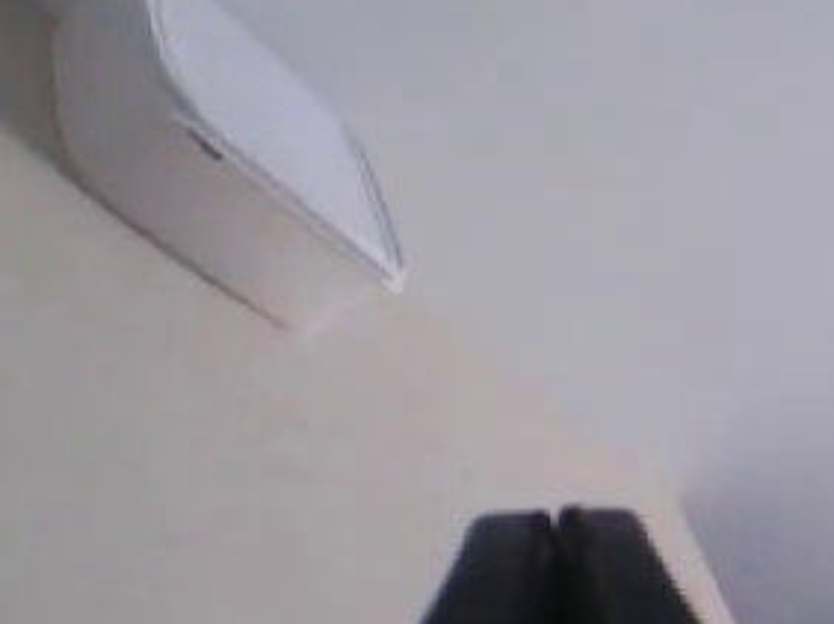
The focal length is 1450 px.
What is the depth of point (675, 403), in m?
1.067
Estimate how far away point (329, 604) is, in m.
0.600
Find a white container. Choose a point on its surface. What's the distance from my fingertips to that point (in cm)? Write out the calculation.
Where the fingertips would meet: pixel (559, 618), depth ≈ 12.0 cm
White container: pixel (199, 140), depth ≈ 63.6 cm
Ahead = object depth - fingertip depth = 63.6 - 12.0 = 51.6 cm
Right of the fingertips ≈ -15.0 cm
Down from the fingertips ≈ -7.1 cm
Straight-line distance = sqrt(ahead^2 + right^2 + down^2) = sqrt(51.6^2 + (-15.0)^2 + (-7.1)^2) = 54.2 cm
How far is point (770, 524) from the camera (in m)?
1.212
